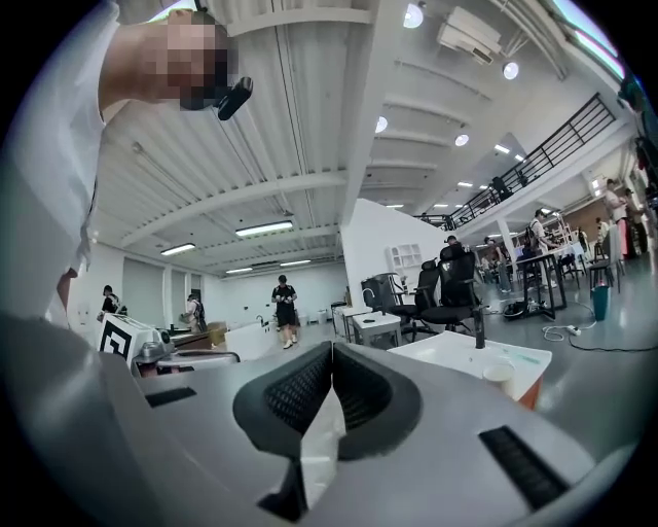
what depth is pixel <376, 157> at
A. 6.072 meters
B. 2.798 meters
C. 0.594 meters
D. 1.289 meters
A
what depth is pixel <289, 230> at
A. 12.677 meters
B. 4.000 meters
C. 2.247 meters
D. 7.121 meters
B
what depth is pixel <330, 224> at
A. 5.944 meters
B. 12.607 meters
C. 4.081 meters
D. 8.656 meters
C
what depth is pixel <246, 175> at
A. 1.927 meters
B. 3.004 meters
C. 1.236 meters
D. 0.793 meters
A
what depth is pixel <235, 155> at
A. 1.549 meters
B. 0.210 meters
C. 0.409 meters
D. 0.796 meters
A
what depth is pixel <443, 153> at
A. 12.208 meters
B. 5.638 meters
B
